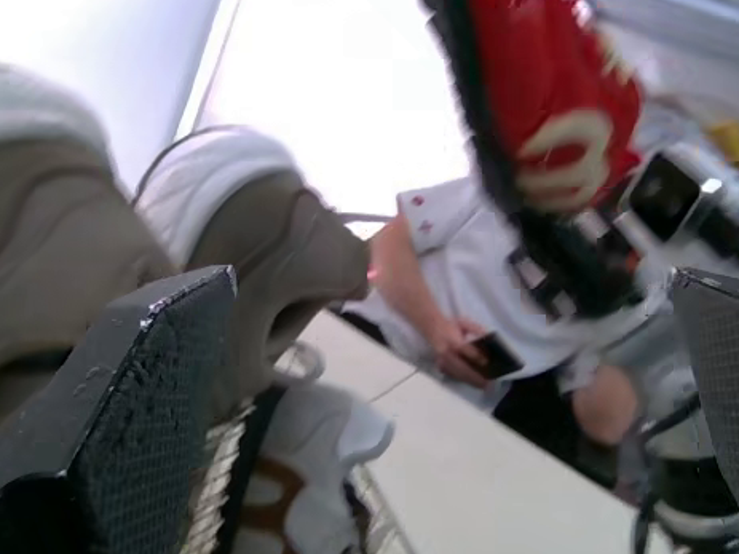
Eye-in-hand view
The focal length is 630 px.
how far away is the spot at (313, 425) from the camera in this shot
Roughly 11.4 inches.
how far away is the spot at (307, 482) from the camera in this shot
Roughly 11.0 inches.
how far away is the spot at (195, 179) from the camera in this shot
Roughly 10.9 inches.
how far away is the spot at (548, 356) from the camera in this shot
Roughly 45.5 inches.
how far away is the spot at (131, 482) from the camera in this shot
Roughly 2.7 inches.
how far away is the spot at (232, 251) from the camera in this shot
Roughly 10.7 inches.
